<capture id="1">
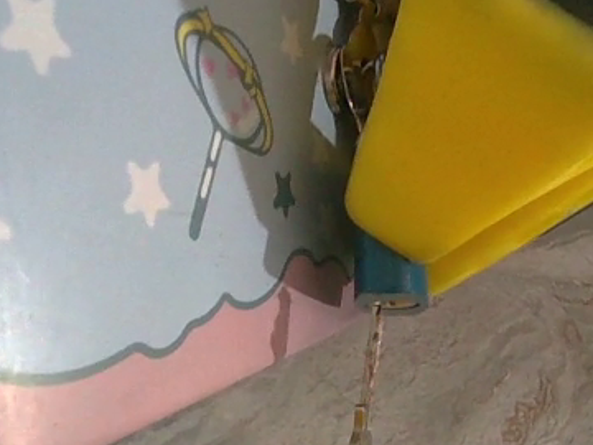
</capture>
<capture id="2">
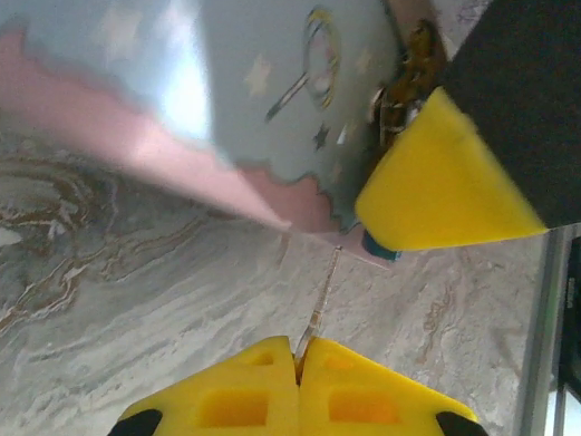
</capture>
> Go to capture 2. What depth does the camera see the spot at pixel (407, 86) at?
It's roughly 11.7 cm from the lens.
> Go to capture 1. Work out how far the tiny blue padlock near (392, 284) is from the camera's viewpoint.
Depth: 8.9 cm.
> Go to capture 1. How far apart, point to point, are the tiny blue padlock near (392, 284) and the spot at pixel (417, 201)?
~1.3 cm
